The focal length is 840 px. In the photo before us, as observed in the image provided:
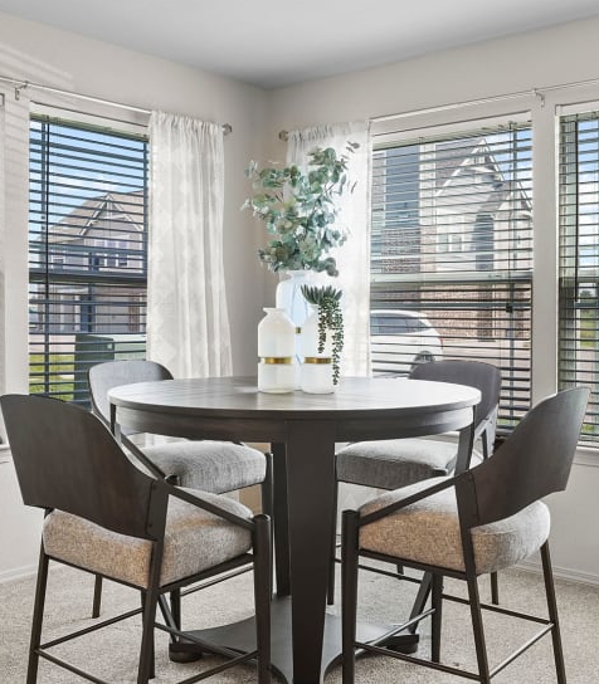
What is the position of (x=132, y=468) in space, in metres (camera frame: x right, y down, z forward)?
(-0.40, 0.30, 2.02)

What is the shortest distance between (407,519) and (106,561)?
81cm

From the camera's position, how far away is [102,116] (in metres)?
4.06

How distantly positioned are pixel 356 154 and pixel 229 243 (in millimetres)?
876

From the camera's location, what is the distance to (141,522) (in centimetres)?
205

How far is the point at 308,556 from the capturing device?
239 centimetres

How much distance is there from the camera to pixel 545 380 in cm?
383

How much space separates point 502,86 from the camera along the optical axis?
12.9ft

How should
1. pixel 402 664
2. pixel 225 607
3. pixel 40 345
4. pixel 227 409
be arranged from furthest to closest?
1. pixel 40 345
2. pixel 225 607
3. pixel 402 664
4. pixel 227 409

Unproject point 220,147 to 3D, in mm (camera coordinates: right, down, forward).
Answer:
(-426, -1052, 4512)

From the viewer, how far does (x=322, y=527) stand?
7.84 feet

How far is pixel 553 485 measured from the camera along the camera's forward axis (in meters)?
2.41

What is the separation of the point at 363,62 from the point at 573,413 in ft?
8.50

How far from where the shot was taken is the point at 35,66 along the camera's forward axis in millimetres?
3745

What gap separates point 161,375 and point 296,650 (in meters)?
1.51

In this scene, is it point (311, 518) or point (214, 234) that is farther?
point (214, 234)

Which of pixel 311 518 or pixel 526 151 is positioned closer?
pixel 311 518

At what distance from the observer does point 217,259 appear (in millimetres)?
4463

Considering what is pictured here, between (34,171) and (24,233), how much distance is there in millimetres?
306

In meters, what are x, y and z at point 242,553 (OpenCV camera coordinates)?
(-0.16, 0.58, 2.31)

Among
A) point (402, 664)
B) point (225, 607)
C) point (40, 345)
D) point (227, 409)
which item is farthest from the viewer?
point (40, 345)

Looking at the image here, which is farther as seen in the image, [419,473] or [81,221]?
[81,221]

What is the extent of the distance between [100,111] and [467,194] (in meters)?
1.84
